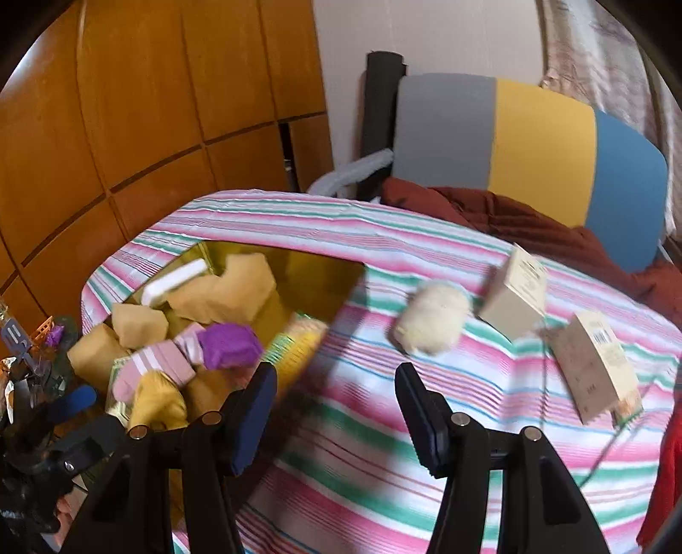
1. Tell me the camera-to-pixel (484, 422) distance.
About 16.6 cm.
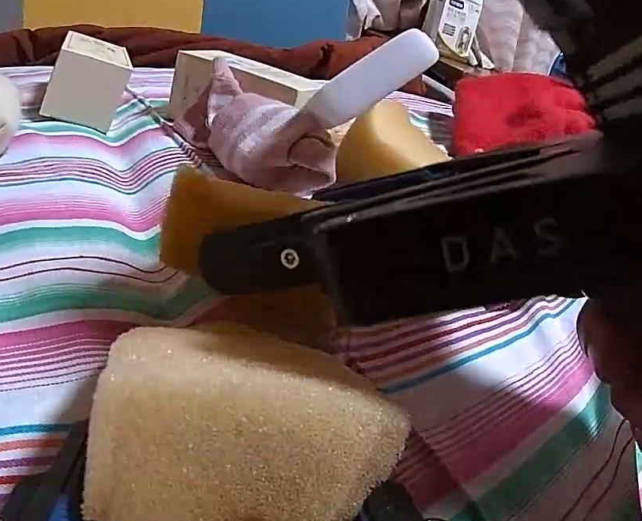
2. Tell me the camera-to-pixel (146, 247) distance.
About 20.4 cm.
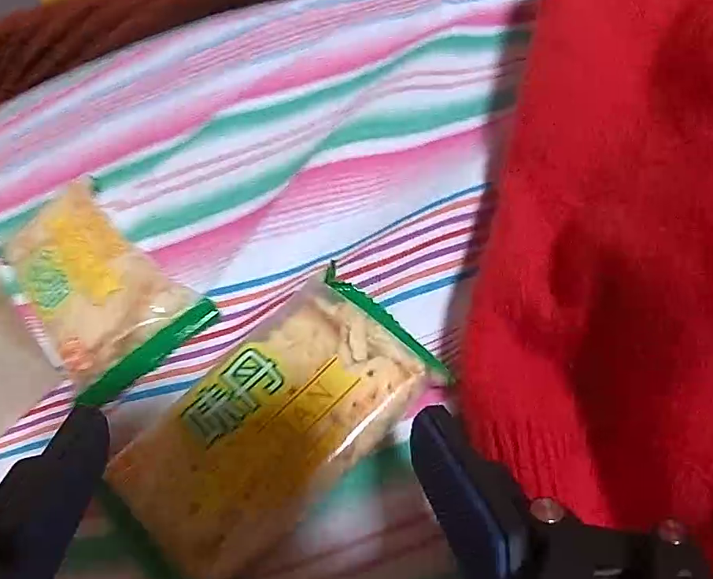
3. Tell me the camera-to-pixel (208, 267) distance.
About 17.7 cm.
